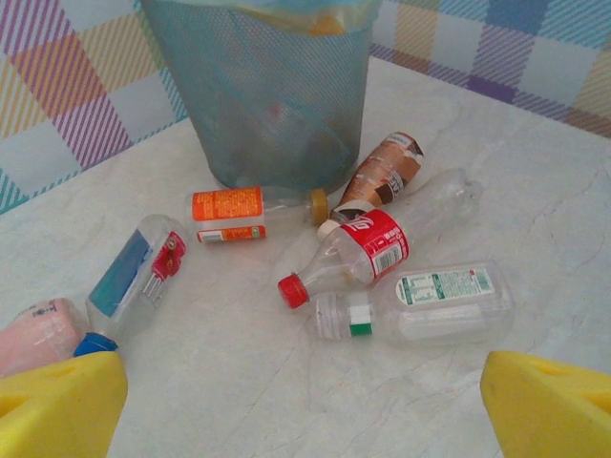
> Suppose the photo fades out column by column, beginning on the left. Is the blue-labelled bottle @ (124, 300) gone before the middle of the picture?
Yes
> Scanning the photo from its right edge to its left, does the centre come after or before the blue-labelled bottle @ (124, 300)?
Before
